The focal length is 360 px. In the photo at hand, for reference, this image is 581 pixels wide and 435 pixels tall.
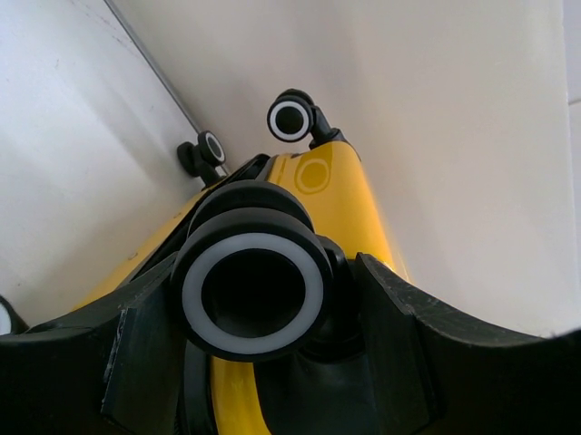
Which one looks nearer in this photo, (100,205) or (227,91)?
(100,205)

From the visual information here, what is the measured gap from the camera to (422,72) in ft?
1.701

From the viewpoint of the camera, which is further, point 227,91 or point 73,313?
point 227,91

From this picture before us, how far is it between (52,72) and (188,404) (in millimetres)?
380

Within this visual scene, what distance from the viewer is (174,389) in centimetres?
11.2

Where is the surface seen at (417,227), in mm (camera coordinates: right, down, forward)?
(241, 10, 688)

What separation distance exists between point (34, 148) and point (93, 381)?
1.091 feet

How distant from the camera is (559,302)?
742 millimetres

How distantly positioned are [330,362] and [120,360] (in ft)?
0.274

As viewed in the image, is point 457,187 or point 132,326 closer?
point 132,326

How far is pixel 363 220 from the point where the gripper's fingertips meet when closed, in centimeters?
8.9

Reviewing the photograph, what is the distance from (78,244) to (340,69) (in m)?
0.425

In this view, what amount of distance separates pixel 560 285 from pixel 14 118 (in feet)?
2.997

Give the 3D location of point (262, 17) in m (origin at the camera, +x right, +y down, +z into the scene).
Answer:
(-0.044, -0.295, 0.507)

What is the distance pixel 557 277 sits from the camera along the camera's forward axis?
0.702m

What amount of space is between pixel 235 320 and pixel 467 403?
0.070 m

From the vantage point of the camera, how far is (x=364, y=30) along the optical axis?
49.7cm

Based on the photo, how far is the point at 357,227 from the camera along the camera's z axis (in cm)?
21.3

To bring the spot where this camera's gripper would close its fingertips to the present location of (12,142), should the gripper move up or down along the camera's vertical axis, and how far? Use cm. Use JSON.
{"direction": "up", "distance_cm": 8.5}

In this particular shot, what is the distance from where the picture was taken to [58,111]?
354 mm

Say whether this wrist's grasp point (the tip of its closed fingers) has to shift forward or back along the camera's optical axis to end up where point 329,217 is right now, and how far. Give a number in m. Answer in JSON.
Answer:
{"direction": "forward", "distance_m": 0.080}

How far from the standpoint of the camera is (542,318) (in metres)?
0.778

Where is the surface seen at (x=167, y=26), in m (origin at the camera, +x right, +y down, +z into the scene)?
(-0.191, -0.298, 0.534)

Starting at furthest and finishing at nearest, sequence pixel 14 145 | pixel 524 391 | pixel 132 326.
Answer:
1. pixel 14 145
2. pixel 132 326
3. pixel 524 391

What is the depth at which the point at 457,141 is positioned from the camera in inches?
22.48

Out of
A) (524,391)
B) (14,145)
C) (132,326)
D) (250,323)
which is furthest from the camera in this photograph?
(14,145)

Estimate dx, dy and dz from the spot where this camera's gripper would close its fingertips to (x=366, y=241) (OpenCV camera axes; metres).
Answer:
(0.048, -0.005, 0.054)
